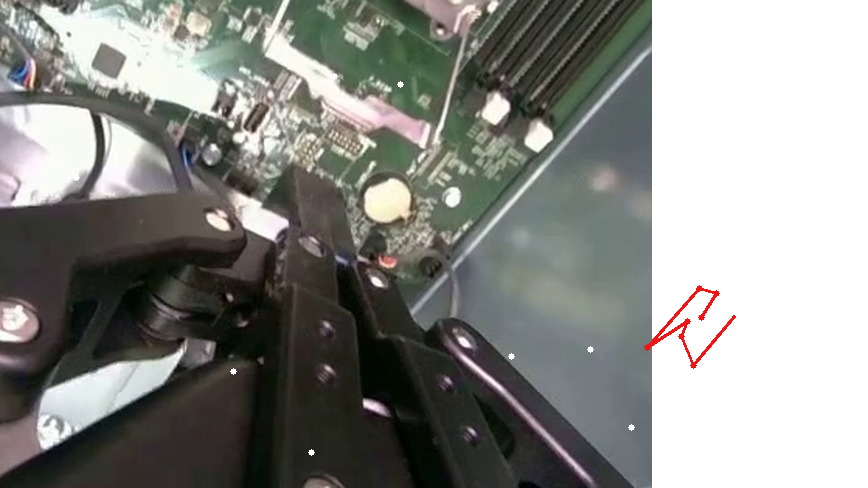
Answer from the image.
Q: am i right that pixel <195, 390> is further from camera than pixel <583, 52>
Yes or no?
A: no
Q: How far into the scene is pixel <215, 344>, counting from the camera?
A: 11.8cm
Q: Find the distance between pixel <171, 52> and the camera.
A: 22.8cm
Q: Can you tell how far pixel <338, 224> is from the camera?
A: 15.3cm
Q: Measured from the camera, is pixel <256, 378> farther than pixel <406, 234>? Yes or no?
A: no
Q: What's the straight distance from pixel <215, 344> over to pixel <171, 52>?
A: 14.9cm
